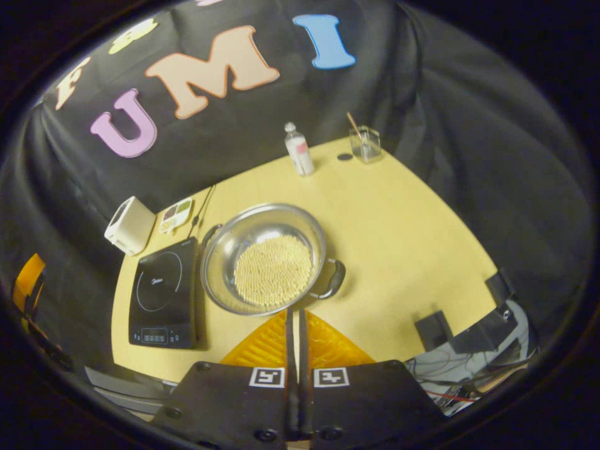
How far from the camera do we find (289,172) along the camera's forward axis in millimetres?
661

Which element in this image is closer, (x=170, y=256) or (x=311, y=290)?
(x=311, y=290)

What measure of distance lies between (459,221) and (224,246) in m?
0.559

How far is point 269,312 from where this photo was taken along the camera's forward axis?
29.5 cm

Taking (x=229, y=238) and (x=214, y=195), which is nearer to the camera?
(x=229, y=238)

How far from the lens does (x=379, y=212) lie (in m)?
0.446

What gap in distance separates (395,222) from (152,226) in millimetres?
924

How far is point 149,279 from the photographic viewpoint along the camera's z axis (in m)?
0.448

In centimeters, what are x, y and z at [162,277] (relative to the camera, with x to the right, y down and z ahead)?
(-37.8, 16.1, 43.9)

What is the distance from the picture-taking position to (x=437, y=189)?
0.842 meters

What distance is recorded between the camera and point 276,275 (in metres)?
0.410

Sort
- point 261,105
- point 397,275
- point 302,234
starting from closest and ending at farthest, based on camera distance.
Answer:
point 397,275 → point 302,234 → point 261,105

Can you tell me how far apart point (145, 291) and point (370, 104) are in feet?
3.436

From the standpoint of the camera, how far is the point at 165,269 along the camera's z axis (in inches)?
17.86

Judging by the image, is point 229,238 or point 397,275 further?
point 229,238

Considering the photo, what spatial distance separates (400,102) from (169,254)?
3.441ft

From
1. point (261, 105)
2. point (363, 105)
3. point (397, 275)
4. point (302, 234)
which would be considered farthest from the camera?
point (363, 105)

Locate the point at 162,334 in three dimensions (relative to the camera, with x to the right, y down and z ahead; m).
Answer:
(-0.325, 0.291, 0.317)

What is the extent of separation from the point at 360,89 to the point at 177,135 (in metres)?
0.678

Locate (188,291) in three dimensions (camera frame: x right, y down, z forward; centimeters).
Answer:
(-25.7, 17.3, 38.5)

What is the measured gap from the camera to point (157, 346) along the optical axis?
0.294 m

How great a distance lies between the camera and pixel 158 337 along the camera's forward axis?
31.1cm

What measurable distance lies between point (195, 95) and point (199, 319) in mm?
730
